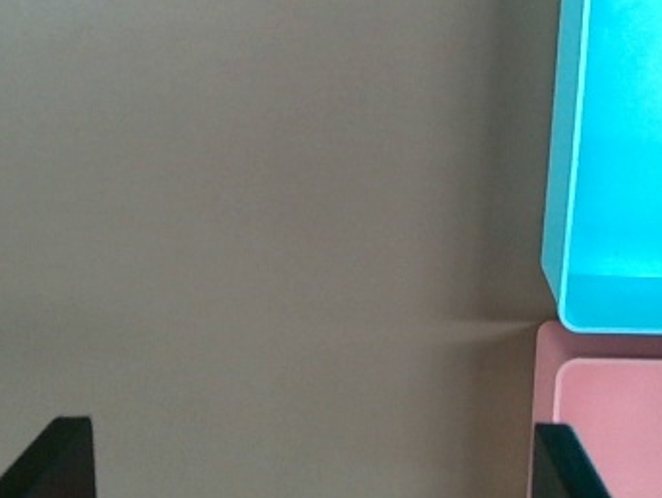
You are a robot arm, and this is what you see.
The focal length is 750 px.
**what's the real distance the point at (601, 49) to the point at (463, 398)
No need to be exact. Spell it out.**
Two hundred ninety-five millimetres

**How far away does the point at (463, 398) sit from the point where this was shot? No need to be exact. Spell it out.**
Six hundred fifteen millimetres

**Give me the range from the camera to the point at (51, 206). No need to be exact. Spell it out.**
Five hundred ninety-five millimetres

